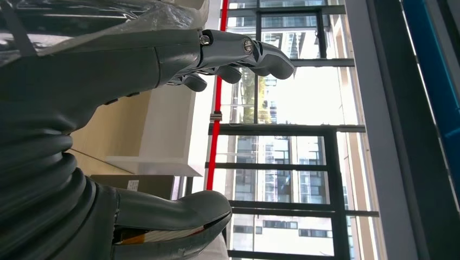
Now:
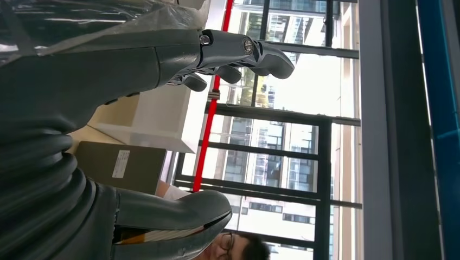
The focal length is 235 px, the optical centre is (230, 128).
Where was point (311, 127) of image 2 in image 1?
[316, 138]
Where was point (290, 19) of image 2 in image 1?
[283, 35]
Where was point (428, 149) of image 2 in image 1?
[438, 148]
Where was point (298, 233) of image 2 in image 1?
[317, 248]
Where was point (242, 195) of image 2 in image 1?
[254, 214]
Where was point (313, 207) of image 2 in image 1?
[329, 219]
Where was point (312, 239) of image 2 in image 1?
[331, 253]
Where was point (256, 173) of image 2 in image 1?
[267, 190]
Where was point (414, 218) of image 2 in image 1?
[436, 222]
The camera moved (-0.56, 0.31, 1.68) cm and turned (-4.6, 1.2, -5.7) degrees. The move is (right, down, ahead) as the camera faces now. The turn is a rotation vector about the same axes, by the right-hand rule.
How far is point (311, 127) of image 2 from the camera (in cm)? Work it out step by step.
Match in image 1: (316, 138)
Lens distortion: small
Without the rotation = (316, 138) rotated by (4.6, -1.2, 5.7) degrees = (310, 127)
Shift in x = 310 - 311 = -1 px, too small to triangulate
Depth by eye: about 272.2 cm
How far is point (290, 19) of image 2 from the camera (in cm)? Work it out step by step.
Match in image 1: (283, 35)
Lens distortion: small
Without the rotation = (283, 35) rotated by (4.6, -1.2, 5.7) degrees = (290, 19)
Shift in x = 290 - 290 = 0 px, too small to triangulate
Depth by eye: about 328.6 cm
